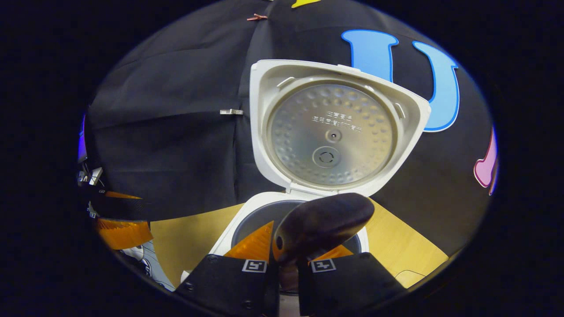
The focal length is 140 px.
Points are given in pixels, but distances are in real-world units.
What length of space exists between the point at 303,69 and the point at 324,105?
53 millimetres

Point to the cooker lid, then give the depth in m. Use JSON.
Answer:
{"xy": [330, 132], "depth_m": 0.168}

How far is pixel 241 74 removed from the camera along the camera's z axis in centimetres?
47.2

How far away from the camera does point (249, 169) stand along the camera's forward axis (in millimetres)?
676

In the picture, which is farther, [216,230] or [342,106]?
[216,230]

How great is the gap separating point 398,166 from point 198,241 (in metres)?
0.453

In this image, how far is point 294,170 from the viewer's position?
228mm

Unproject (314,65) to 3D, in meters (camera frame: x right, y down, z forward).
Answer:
(0.032, -0.112, 0.111)

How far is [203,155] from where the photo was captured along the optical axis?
0.607 metres

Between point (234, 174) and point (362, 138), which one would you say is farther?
point (234, 174)

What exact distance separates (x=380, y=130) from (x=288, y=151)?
0.437 ft

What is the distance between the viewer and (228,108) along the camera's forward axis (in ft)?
1.910

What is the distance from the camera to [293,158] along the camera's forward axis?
0.699 ft

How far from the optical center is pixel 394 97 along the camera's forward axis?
108 mm

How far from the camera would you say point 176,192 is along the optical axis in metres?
0.522

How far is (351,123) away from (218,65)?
2.064 feet

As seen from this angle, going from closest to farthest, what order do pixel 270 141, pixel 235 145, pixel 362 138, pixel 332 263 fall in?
pixel 332 263 → pixel 362 138 → pixel 270 141 → pixel 235 145

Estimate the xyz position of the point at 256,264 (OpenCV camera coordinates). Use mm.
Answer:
(-16, 71, 64)
